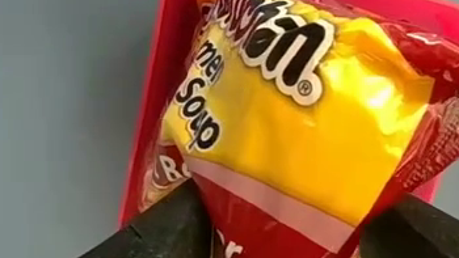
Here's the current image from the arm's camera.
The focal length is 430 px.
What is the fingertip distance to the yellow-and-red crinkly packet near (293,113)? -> ~4.0 centimetres
